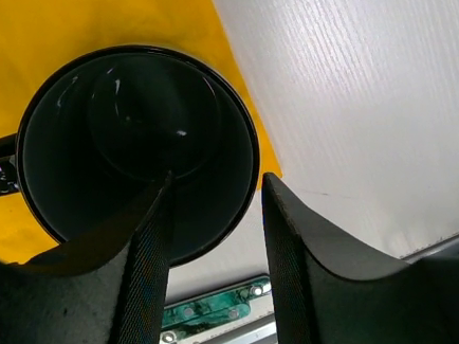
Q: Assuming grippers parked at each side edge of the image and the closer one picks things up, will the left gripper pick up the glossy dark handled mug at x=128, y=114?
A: yes
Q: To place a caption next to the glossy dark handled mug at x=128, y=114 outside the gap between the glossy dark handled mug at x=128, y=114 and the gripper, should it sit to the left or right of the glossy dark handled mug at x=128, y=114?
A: left
